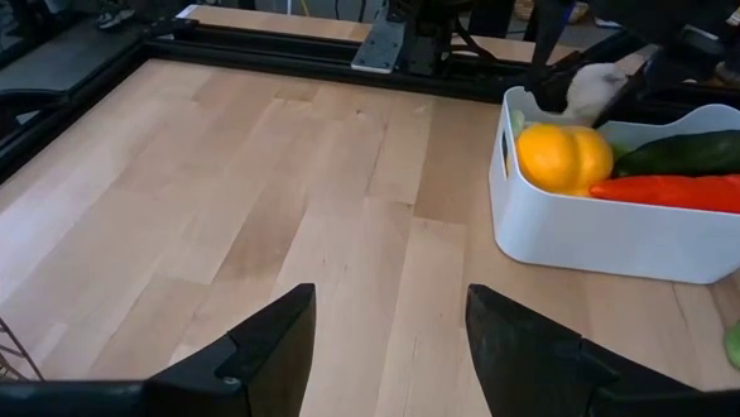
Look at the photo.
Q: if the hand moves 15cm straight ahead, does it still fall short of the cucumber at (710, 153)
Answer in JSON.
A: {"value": true}
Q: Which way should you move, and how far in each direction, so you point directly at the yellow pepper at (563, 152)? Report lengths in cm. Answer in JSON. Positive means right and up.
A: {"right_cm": 13.2, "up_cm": 1.1}
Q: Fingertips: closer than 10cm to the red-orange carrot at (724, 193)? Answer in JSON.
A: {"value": false}
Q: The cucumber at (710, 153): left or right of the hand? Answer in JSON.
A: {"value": "right"}
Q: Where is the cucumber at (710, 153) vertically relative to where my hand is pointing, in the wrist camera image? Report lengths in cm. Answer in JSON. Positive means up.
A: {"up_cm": 1.0}
